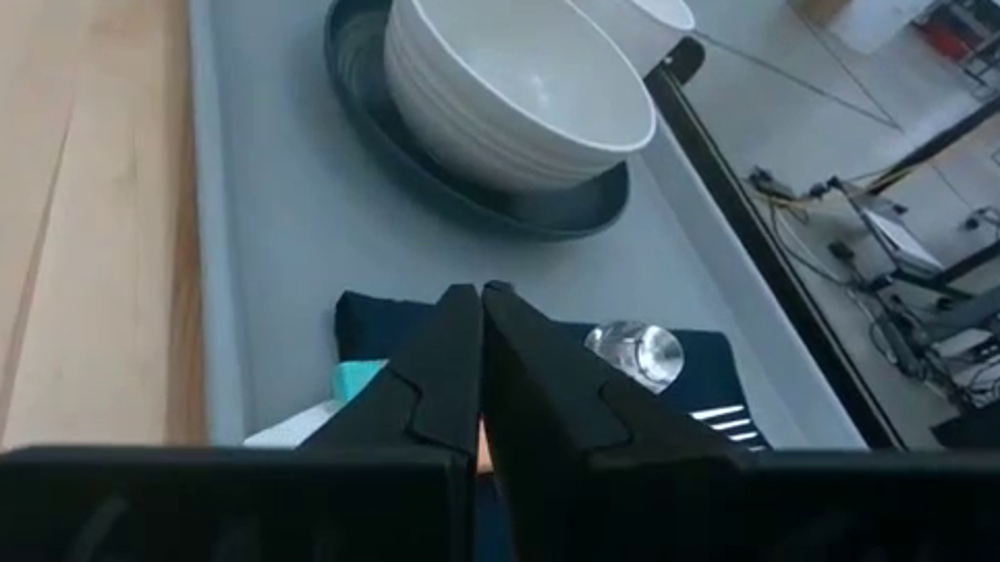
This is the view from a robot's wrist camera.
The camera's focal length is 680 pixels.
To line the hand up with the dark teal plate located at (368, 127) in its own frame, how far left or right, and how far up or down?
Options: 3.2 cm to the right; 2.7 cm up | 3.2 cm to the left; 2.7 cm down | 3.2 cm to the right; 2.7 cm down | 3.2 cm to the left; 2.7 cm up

3.2 cm to the left; 2.7 cm down

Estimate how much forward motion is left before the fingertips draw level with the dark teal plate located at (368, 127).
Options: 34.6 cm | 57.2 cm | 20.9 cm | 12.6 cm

20.9 cm

